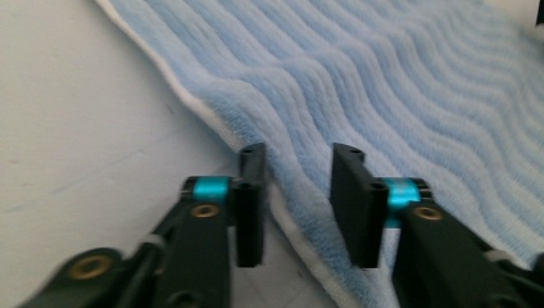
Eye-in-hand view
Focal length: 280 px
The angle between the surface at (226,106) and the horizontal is 10 degrees.
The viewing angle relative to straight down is 32 degrees.
